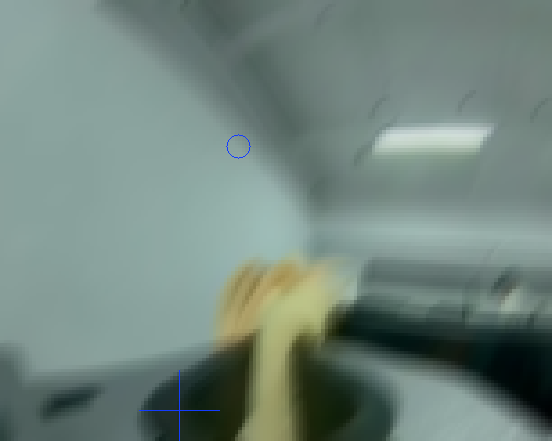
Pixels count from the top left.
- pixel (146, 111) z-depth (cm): 99.4
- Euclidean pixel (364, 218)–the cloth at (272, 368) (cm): 340.6
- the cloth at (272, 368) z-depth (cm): 8.3
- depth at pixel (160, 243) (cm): 103.0
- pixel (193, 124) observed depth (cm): 131.4
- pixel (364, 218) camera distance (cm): 312.4
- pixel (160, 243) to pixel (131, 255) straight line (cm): 19.0
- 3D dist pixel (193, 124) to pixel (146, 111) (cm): 37.2
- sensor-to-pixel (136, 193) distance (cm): 93.6
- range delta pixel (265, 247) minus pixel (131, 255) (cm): 113.7
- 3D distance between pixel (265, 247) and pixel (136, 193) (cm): 134.2
